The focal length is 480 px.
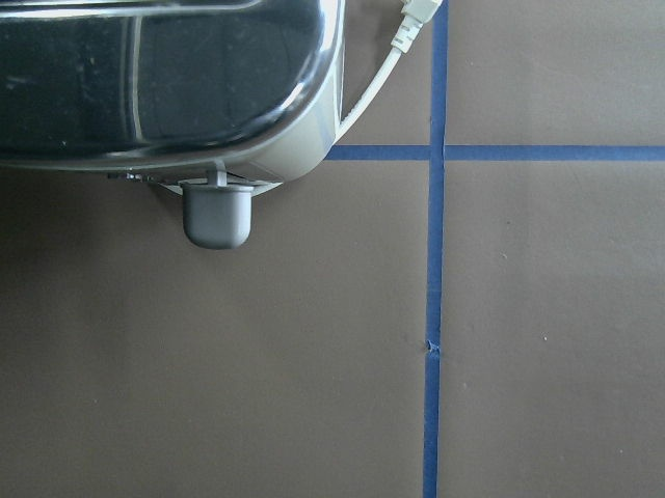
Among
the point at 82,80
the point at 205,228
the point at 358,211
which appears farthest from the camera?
the point at 358,211

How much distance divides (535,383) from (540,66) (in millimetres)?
214

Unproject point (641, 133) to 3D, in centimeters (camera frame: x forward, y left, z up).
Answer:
(31.9, -20.5, 7.9)

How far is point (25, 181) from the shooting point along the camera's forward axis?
329mm

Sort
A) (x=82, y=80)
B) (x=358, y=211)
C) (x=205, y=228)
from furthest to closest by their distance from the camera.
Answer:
(x=358, y=211) → (x=205, y=228) → (x=82, y=80)

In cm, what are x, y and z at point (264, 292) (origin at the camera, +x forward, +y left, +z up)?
(33.3, 4.7, -2.8)

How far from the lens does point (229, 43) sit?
142 mm

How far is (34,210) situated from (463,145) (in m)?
0.29

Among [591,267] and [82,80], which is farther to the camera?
[591,267]

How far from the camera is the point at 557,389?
33.5 cm

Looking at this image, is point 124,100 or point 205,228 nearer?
point 124,100

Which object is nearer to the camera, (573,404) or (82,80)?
(82,80)

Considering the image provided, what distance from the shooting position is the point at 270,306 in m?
0.33

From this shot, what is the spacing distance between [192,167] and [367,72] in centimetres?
18.8

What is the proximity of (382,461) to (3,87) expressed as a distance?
310mm

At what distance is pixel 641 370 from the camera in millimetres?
333

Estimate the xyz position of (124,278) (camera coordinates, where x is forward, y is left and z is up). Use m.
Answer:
(0.334, 0.144, -0.019)

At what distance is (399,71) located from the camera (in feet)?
1.04

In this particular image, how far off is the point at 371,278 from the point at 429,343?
0.06 meters

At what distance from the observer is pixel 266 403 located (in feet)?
1.11

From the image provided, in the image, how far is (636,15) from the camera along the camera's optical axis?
313mm

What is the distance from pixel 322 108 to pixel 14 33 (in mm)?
99

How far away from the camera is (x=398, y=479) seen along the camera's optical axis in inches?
13.50
